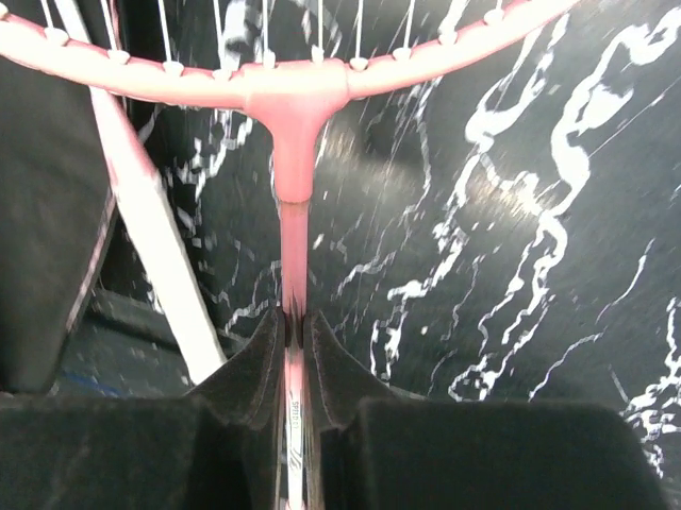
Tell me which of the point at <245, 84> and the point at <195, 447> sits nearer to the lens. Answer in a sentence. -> Of the two, the point at <245, 84> and the point at <195, 447>, the one nearest the camera is the point at <195, 447>.
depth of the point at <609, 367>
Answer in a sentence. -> The camera is separated from the point at <609, 367> by 28.4 centimetres.
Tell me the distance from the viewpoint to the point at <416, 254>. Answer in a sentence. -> The point at <416, 254> lies at roughly 26.8 centimetres from the camera.
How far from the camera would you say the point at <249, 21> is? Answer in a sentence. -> The camera depth at the point at <249, 21> is 22.3 centimetres.
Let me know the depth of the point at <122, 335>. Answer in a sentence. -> Along the camera's viewing axis, the point at <122, 335> is 33.4 centimetres out.
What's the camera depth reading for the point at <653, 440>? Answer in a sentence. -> The z-distance from the camera to the point at <653, 440> is 30.4 centimetres.
